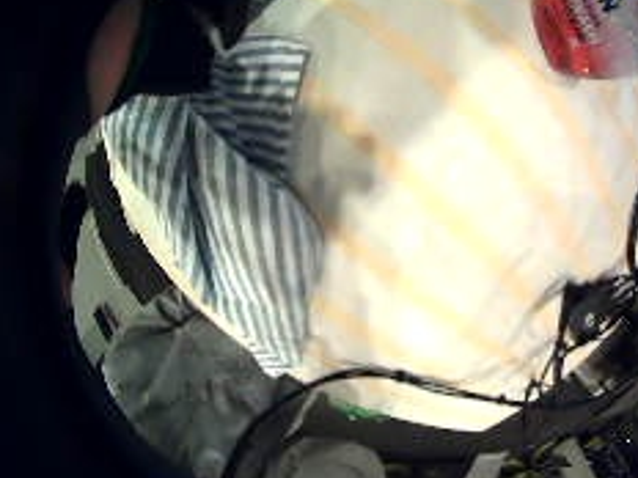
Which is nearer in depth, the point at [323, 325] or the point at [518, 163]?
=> point at [518, 163]
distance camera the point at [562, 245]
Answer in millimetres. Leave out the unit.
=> 112
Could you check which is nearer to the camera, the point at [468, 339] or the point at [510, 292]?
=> point at [510, 292]
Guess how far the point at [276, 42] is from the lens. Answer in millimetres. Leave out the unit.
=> 126
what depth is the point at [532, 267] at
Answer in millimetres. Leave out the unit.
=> 129
